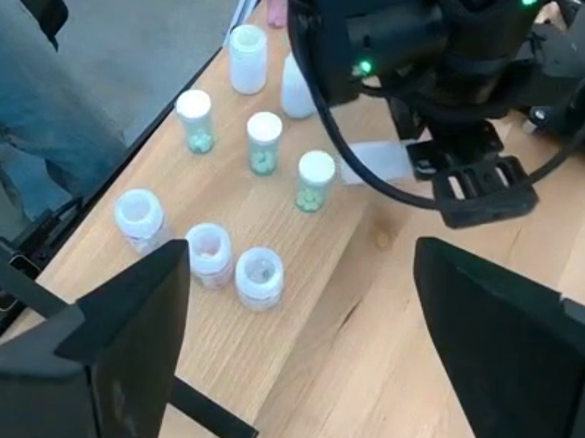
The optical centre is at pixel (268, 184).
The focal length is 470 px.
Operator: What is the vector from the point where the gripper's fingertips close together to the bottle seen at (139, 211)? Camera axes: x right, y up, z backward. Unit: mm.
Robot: (-109, -3, -237)
